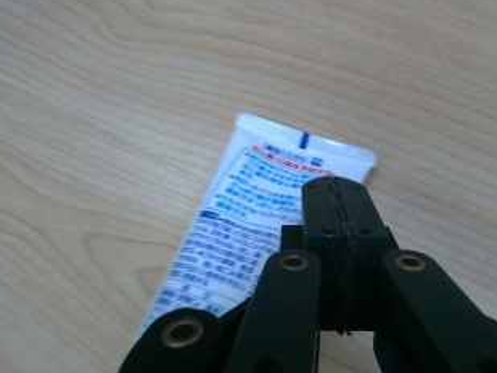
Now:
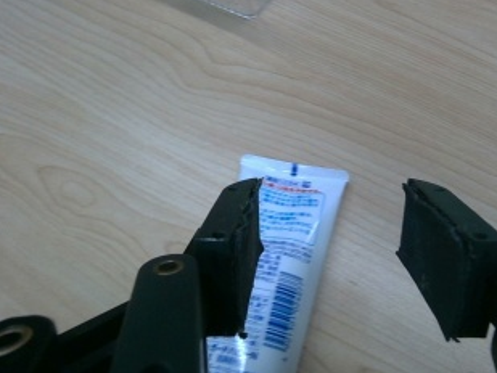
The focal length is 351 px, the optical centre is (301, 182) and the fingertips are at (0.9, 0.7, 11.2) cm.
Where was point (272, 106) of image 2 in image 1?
[225, 57]
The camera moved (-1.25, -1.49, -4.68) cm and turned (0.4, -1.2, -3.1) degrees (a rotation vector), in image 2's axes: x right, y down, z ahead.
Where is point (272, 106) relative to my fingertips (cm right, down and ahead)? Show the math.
Match in image 1: (225, 57)
Lens distortion: small
Corrected for the turn = (225, 57) rotated by (-0.4, 1.2, 3.1) degrees = (240, 57)
Disparity in y = 57 - 106 = -49 px
Pixels from centre = 57 - 182 = -125 px
Depth = (focal length × move down - pixels from centre × move ahead) / disparity = (351 × (-1.49) - (-125) × (-4.68)) / (-49) = (-522.99 - 585) / (-49) = -1107.99 / (-49) = 22.6 cm
Right of the camera = (x - centre x) × depth / focal length = (272 - 301) × 22.6 / 351 = -1.9 cm
Down from the camera = (y - centre y) × depth / focal length = (106 - 182) × 22.6 / 351 = -4.9 cm
Offset = (right, down, depth) - fingertips = (-1.9, -4.9, 22.6) - (0.9, 0.7, 11.2) = (-2.8, -5.6, 11.4) cm
Is that point where the fingertips would close? no
